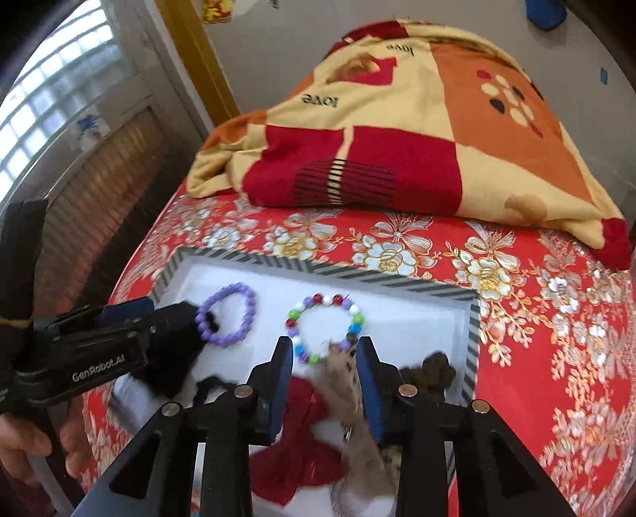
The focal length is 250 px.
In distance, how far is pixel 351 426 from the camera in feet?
0.488

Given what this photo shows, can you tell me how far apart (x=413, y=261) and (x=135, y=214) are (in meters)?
0.574

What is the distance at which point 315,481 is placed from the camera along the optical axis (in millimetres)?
136

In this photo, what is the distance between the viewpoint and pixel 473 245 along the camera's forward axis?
0.226 meters

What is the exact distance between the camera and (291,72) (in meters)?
0.450

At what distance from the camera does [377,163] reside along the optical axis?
24.1cm

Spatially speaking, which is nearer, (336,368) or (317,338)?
(336,368)

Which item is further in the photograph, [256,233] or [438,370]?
[256,233]

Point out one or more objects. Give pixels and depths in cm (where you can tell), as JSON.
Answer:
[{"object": "multicolour bead bracelet", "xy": [325, 325]}, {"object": "red floral bedcover", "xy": [536, 317]}, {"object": "purple bead bracelet", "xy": [228, 314]}, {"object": "red bow", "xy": [302, 436], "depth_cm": 15.4}]

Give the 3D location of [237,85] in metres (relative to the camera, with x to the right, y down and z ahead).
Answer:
(-0.235, -0.561, 0.501)

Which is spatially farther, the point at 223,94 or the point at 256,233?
the point at 223,94

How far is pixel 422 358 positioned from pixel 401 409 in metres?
0.125

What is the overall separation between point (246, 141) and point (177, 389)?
1.108ft

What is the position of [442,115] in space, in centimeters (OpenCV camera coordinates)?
(15.8, -21.5, 23.2)

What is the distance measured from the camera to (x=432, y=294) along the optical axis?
19.1cm

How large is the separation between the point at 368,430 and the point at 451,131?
32.1 cm

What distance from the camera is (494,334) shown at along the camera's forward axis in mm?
178

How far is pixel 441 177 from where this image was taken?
0.219m
